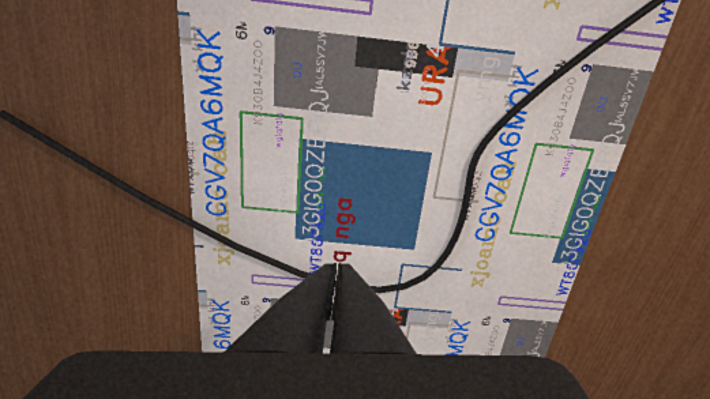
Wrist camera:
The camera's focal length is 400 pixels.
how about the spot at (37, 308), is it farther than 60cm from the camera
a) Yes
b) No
b

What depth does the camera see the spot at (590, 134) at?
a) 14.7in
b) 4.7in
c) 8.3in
c

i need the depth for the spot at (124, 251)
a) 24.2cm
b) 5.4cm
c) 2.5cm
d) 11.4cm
a

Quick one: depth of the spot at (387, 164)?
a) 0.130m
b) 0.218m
b

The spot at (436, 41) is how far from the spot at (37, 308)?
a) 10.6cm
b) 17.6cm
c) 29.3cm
c

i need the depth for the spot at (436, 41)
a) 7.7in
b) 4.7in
a

